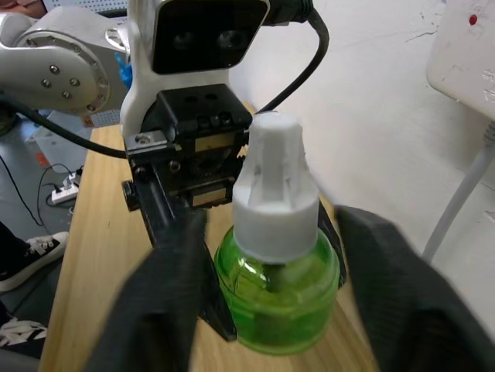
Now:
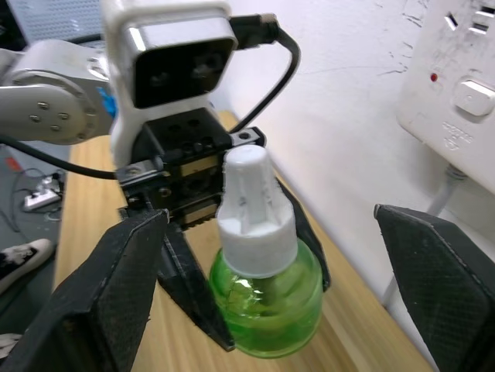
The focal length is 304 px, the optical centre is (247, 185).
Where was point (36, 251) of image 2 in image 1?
[58, 243]
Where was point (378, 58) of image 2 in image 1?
[407, 24]
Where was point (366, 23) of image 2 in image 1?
out of view
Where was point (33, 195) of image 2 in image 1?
[58, 190]
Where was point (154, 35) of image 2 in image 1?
out of view
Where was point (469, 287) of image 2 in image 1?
on the gripper
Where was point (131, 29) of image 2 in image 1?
out of view
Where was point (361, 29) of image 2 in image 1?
out of view
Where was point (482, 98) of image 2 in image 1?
out of view
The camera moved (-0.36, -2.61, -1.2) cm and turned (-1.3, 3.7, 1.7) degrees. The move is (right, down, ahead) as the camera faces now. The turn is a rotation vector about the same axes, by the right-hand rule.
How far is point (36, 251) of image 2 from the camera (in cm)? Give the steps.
In image 1: (58, 243)
Lens distortion: small
Without the rotation = (58, 243) rotated by (1.3, -3.7, -1.7) degrees = (32, 244)
Parallax in y = 244 − 251 = -7 px, too small to triangulate
Depth by eye ≈ 101.3 cm
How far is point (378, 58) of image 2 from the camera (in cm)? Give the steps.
In image 1: (407, 24)
Lens distortion: small
Without the rotation = (407, 24) rotated by (1.3, -3.7, -1.7) degrees = (380, 16)
Parallax in y = 16 − 58 = -42 px
Pixels from centre = 16 − 185 = -169 px
Depth = (focal length × move down − pixels from centre × move ahead) / parallax = (304 × (-2.61) − (-169) × (-1.2)) / (-42) = (-793.44 − 202.8) / (-42) = -996.24 / (-42) = 23.7 cm
